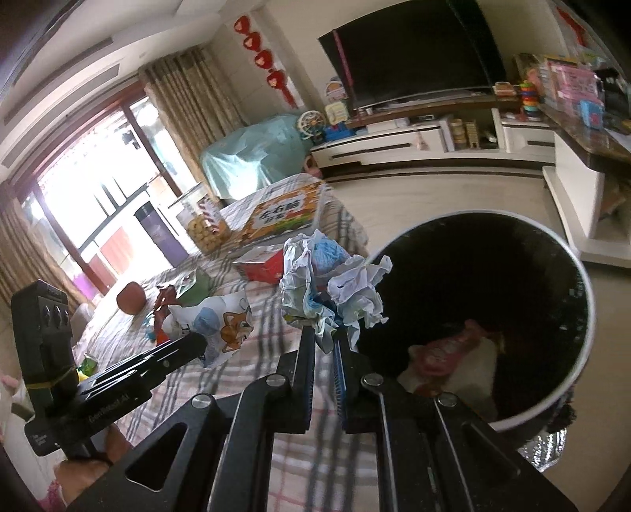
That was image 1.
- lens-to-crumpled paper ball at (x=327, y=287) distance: 11.5 cm
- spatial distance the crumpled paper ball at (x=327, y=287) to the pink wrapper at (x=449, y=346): 19.3 cm
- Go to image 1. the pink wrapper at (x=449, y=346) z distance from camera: 22.8 cm
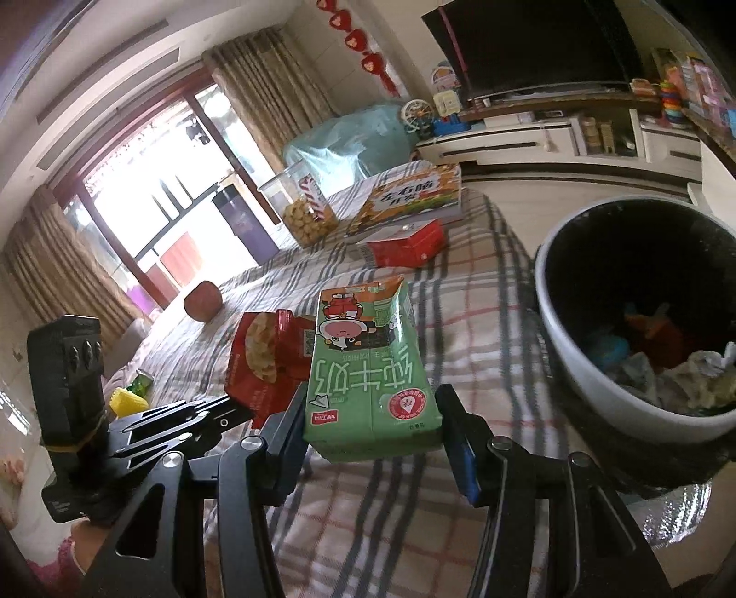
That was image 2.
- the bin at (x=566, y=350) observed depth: 11.0 cm
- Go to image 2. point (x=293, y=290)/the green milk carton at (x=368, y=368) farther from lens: point (x=293, y=290)
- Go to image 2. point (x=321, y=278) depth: 35.8 cm
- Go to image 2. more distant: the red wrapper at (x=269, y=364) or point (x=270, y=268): point (x=270, y=268)
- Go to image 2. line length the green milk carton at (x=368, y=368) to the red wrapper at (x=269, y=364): 7.4 cm
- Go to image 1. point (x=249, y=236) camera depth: 39.6 cm
